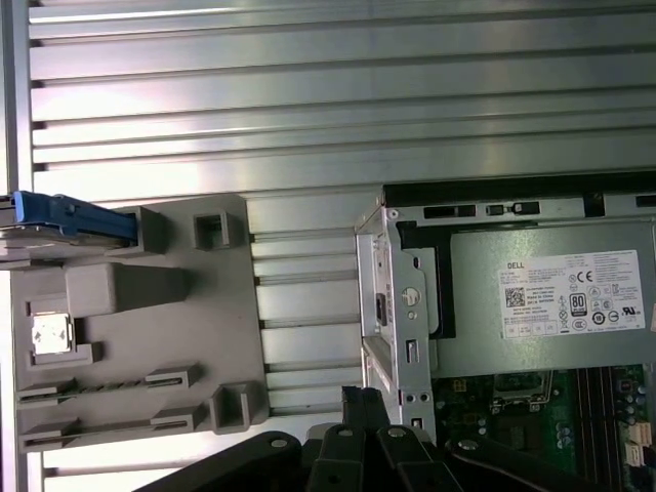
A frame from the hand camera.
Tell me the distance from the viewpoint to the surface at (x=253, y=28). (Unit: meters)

It's roughly 0.380 meters from the lens.

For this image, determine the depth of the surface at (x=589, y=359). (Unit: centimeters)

The camera is 21.5 centimeters from the surface at (x=589, y=359).

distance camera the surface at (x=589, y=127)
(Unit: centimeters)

Estimated at 38.1 centimeters.

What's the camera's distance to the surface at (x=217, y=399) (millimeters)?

Somewhere near 330 millimeters.

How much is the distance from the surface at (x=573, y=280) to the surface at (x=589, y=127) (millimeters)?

I'd say 242 millimeters.

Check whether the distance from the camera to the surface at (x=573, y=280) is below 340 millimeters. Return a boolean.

true

